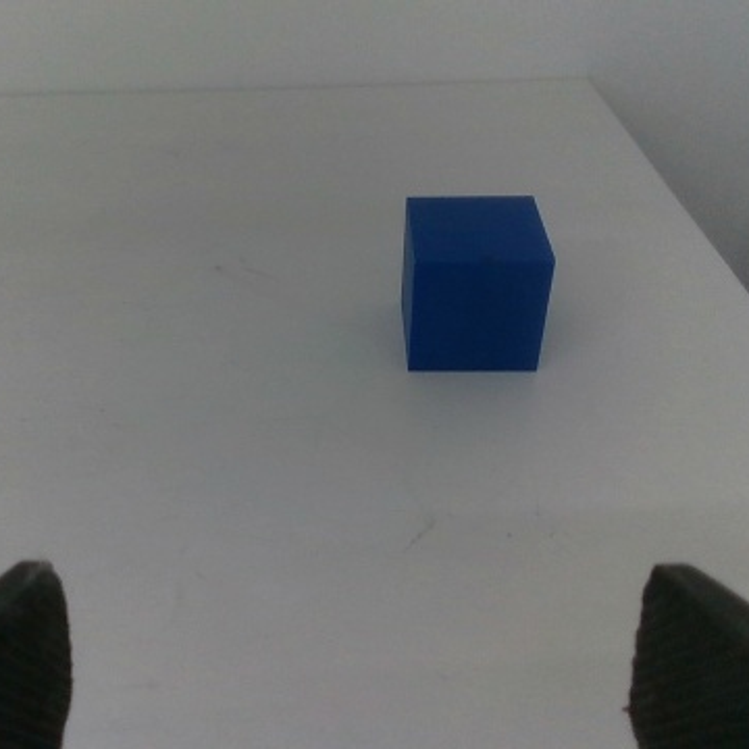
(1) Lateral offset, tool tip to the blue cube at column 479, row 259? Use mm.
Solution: right by 55 mm
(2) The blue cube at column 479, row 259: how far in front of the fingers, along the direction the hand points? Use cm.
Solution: approximately 24 cm
